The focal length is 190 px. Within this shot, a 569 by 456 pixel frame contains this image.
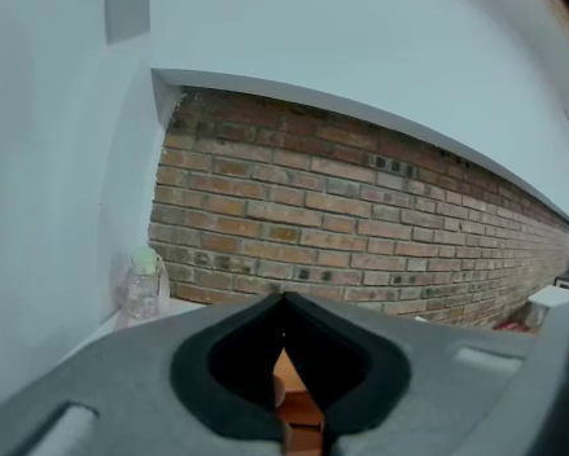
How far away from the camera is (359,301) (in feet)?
2.188

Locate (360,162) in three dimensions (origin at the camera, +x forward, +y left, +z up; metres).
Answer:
(0.611, -0.260, 0.217)

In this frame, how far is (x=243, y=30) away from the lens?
0.368m

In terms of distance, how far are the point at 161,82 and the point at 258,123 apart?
324mm

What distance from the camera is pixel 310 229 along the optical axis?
2.013ft

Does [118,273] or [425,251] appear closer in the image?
[118,273]

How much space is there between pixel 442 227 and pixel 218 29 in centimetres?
105.9

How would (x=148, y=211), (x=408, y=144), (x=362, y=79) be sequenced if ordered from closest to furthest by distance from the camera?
(x=362, y=79), (x=148, y=211), (x=408, y=144)

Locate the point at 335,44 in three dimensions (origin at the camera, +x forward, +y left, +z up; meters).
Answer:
(0.408, -0.149, 0.521)

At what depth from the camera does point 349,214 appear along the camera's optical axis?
626mm

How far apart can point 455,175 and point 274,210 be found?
80.5cm

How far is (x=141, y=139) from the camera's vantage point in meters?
0.430

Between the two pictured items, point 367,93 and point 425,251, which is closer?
point 367,93

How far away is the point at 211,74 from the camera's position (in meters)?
0.393

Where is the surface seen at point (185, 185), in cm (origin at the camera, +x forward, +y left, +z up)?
(54.8, 30.1, 12.3)

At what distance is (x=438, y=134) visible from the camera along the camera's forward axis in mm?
499

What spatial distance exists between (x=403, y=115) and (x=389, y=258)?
1.581 feet

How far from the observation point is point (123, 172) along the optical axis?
0.397 meters

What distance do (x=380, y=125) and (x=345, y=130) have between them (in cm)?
11.8

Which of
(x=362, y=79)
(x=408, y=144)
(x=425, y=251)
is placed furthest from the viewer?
(x=425, y=251)

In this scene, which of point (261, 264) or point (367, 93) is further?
point (261, 264)

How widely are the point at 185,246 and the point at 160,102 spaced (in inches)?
17.61

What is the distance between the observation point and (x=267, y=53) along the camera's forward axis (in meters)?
0.389
